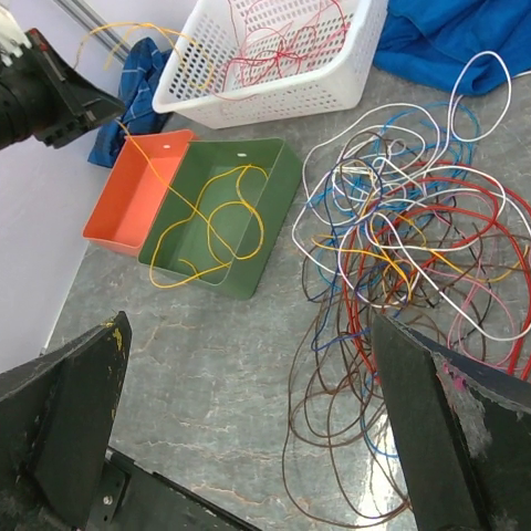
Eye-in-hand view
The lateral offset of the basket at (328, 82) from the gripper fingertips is 0.087 meters right.
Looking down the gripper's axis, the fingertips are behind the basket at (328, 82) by 0.398 meters.
